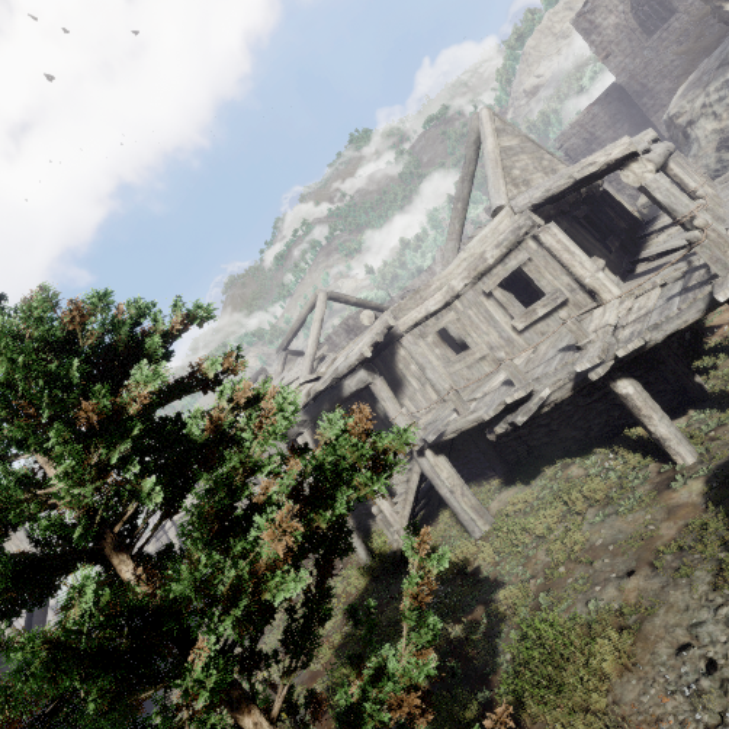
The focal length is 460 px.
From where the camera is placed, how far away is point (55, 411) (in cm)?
278

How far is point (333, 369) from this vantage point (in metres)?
12.3

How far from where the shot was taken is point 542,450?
12461mm

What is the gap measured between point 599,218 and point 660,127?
2169 centimetres

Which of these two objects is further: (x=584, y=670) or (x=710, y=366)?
(x=710, y=366)

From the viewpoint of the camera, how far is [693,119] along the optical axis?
18.8 metres

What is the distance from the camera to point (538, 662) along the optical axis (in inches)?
255

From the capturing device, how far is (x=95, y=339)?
3.51m

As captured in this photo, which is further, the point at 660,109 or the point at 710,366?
the point at 660,109

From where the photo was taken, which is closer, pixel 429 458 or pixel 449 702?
pixel 449 702

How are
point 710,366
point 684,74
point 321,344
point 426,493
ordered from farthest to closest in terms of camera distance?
point 684,74
point 321,344
point 426,493
point 710,366

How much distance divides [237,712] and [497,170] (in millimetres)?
11902

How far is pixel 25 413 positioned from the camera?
3003 millimetres

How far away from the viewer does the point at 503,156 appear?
13.0 meters

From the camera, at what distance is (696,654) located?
5.55 meters

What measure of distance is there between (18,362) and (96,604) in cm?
142

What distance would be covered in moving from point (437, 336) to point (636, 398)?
18.5 ft

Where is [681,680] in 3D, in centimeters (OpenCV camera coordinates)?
(354, 356, 541)

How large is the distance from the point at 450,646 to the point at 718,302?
737cm

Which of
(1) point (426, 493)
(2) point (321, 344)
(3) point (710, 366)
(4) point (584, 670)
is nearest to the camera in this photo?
(4) point (584, 670)

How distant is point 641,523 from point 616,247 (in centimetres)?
786

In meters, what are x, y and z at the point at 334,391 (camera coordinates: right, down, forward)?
(-0.87, 0.76, 12.80)

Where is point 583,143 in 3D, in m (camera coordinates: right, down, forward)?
(15.01, -15.32, 33.24)
